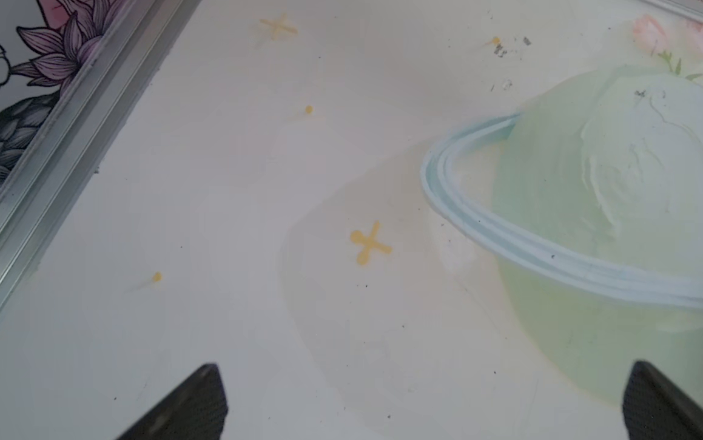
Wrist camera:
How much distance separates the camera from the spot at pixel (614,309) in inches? 8.5 in.
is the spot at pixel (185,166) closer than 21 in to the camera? Yes.
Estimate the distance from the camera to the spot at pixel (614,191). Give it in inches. 8.7 in.
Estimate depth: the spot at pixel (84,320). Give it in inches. 9.7 in.
